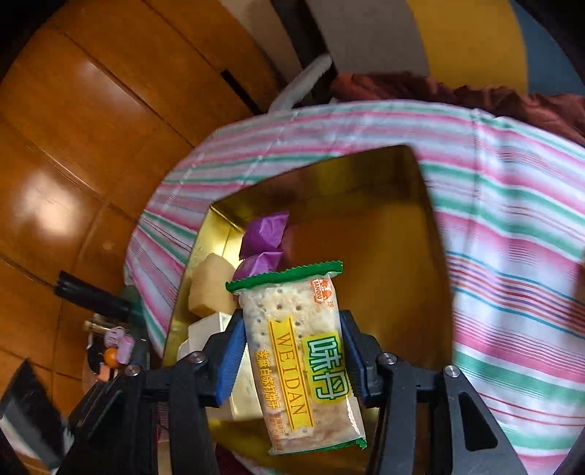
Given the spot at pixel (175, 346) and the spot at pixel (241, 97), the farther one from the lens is the spot at pixel (241, 97).
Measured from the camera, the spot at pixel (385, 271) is one hundred eighty-six millimetres away.
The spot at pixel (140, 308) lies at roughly four hundred eight millimetres from the camera.
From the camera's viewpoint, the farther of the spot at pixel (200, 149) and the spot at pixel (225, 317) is the spot at pixel (200, 149).
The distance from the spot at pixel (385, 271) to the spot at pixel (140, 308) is four hundred eighty-two millimetres.
